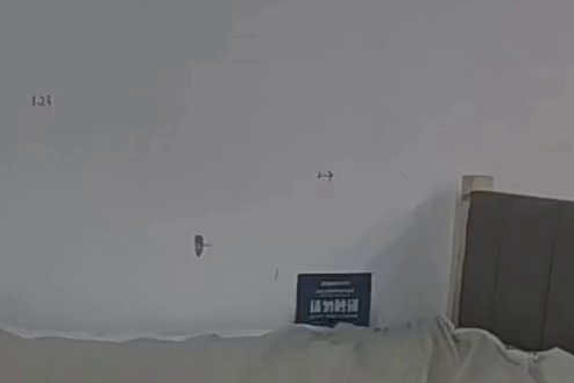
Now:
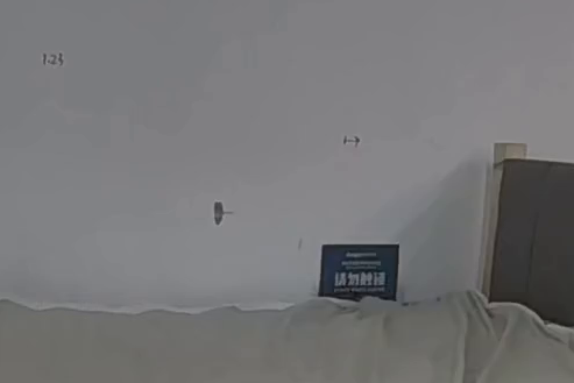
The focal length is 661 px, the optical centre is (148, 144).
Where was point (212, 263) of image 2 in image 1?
[193, 292]
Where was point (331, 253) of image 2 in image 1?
[306, 281]
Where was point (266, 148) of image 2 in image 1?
[243, 183]
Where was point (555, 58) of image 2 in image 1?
[523, 91]
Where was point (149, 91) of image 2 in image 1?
[132, 130]
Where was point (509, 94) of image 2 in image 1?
[477, 127]
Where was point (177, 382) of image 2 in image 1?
out of view
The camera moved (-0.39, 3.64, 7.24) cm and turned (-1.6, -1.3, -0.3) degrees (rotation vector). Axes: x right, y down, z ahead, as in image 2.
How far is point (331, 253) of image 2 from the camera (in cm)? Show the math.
In image 1: (306, 281)
Lens distortion: too large to triangulate
Depth by eye ~ 131.7 cm
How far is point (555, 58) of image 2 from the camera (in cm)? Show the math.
In image 1: (523, 91)
Lens distortion: too large to triangulate
Depth by eye ~ 136.3 cm
